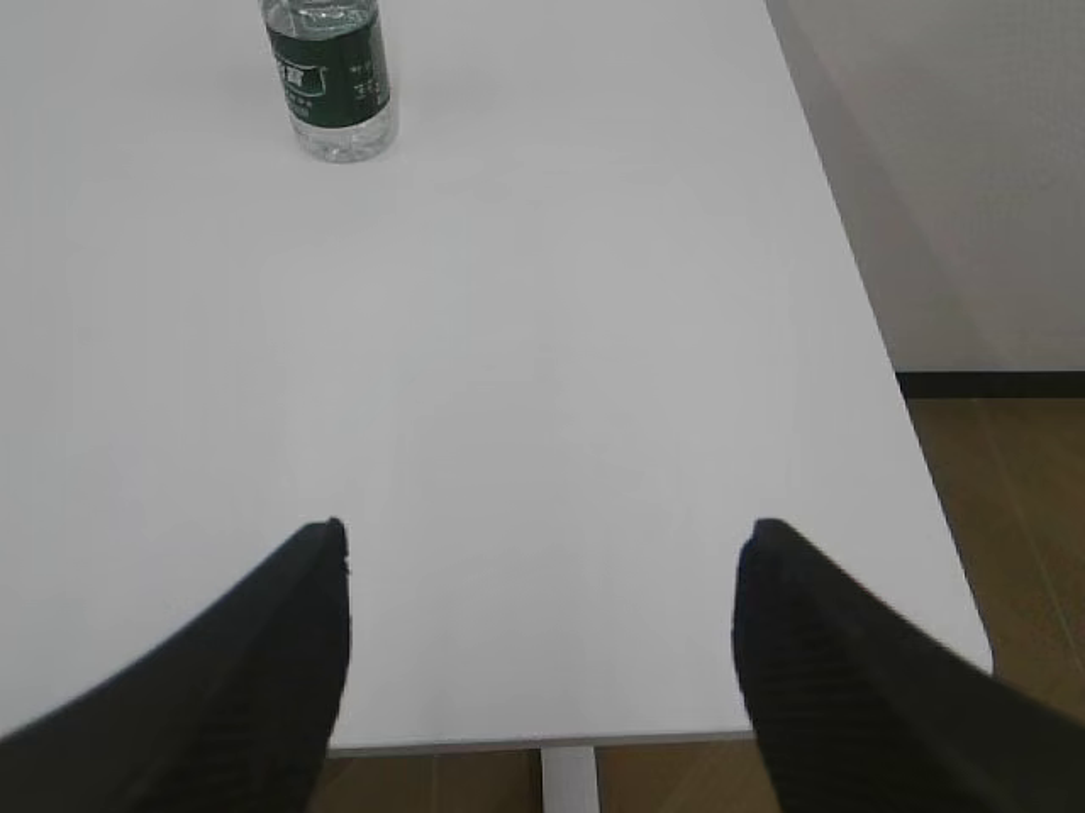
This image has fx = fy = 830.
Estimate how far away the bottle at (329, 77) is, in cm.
41.1
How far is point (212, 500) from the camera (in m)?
0.353
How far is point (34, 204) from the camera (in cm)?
44.2
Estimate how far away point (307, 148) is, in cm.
46.0
